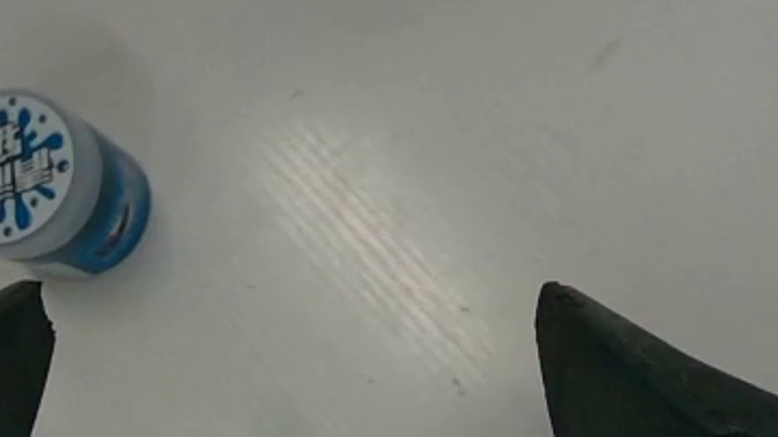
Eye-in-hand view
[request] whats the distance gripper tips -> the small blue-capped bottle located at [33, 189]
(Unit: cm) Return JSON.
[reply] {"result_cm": 19}
